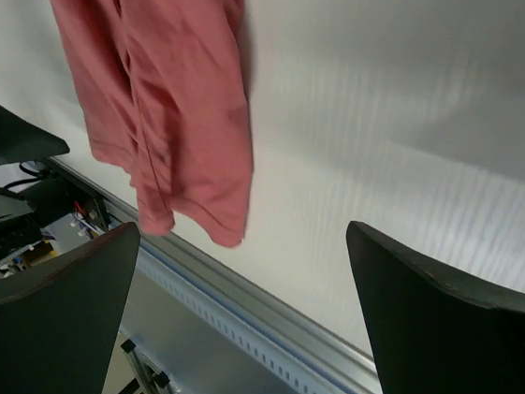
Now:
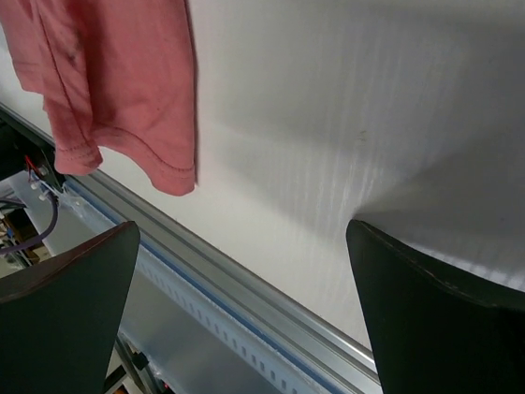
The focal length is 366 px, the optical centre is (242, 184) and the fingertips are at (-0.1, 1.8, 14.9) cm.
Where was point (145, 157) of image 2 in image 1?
[207, 220]
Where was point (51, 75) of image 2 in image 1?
[147, 169]
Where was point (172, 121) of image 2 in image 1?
[232, 199]
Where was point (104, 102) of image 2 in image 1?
[178, 182]
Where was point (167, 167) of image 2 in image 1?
[224, 229]
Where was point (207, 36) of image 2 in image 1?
[262, 151]
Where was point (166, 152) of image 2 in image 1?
[224, 218]
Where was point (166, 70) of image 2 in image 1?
[230, 168]
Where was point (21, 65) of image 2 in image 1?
[99, 143]
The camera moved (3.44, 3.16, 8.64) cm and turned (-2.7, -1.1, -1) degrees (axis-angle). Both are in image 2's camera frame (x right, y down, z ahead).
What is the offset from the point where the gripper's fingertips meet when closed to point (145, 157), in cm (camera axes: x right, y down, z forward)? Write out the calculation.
Match in image 1: (207, 220)
Lens distortion: small
Without the rotation = (207, 220) rotated by (2.7, 1.1, 1) degrees = (214, 202)
Parallax in x = 214 - 145 = 69 px
Pixels from centre = 214 - 242 = -28 px
Depth = (focal length × move right - pixels from centre × move ahead) / parallax = (366 × 3.44 - (-28) × 8.64) / 69 = (1259.04 - (-241.92)) / 69 = 1500.96 / 69 = 21.8 cm
Right of the camera = (x - centre x) × depth / focal length = (145 - 242) × 21.8 / 366 = -5.8 cm
Down from the camera = (y - centre y) × depth / focal length = (157 - 184) × 21.8 / 366 = -1.6 cm
Offset = (right, down, depth) - fingertips = (-5.8, -1.6, 21.8) - (-0.1, 1.8, 14.9) = (-5.7, -3.4, 6.9) cm
If I closed now, would that point be between the fingertips? no
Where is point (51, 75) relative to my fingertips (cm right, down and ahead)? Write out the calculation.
Match in image 1: (147, 169)
Lens distortion: small
Without the rotation = (147, 169) rotated by (2.7, 1.1, 1) degrees = (155, 150)
Parallax in x = 155 - 51 = 104 px
Pixels from centre = 155 - 242 = -87 px
Depth = (focal length × move right - pixels from centre × move ahead) / parallax = (366 × 3.44 - (-87) × 8.64) / 104 = (1259.04 - (-751.68)) / 104 = 2010.72 / 104 = 19.3 cm
Right of the camera = (x - centre x) × depth / focal length = (51 - 242) × 19.3 / 366 = -10.1 cm
Down from the camera = (y - centre y) × depth / focal length = (75 - 184) × 19.3 / 366 = -5.7 cm
Offset = (right, down, depth) - fingertips = (-10.1, -5.7, 19.3) - (-0.1, 1.8, 14.9) = (-10.0, -7.5, 4.4) cm
If I closed now, would that point be between the fingertips? no
